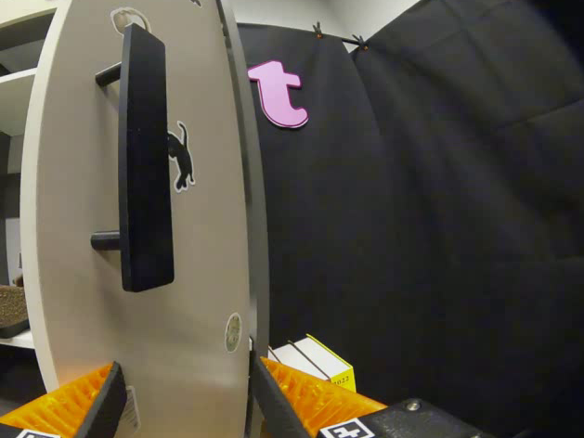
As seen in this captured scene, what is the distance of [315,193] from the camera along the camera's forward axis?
2.940ft

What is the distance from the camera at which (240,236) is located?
0.334m

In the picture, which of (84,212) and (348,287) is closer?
(84,212)

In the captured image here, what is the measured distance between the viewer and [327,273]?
2.846 ft

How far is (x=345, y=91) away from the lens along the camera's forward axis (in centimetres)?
102.5

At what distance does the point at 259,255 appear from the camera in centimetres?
36.2

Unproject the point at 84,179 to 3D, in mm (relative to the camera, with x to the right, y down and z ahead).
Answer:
(-99, -23, 118)

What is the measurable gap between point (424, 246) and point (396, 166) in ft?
1.020

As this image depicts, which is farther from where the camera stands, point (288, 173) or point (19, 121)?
point (288, 173)

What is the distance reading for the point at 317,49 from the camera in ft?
3.434

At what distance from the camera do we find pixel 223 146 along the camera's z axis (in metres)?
0.306

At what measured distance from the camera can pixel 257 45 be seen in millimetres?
947

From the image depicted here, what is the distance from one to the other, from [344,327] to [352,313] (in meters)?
0.052

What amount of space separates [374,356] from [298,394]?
923 mm

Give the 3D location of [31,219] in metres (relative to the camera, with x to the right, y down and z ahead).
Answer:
(-0.105, 0.000, 0.087)

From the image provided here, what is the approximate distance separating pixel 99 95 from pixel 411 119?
1.037 meters

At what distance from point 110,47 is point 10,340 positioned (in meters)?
0.406

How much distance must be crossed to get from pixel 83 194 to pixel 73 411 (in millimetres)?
115

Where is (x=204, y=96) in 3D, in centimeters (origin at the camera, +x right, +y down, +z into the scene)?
(-8.1, -14.6, 27.7)

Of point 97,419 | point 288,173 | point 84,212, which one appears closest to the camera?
point 97,419

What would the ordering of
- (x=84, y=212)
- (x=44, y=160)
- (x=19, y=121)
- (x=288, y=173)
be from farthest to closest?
(x=288, y=173) > (x=19, y=121) > (x=84, y=212) > (x=44, y=160)

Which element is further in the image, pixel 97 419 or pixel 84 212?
pixel 84 212

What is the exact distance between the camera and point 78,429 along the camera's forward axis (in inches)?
2.24
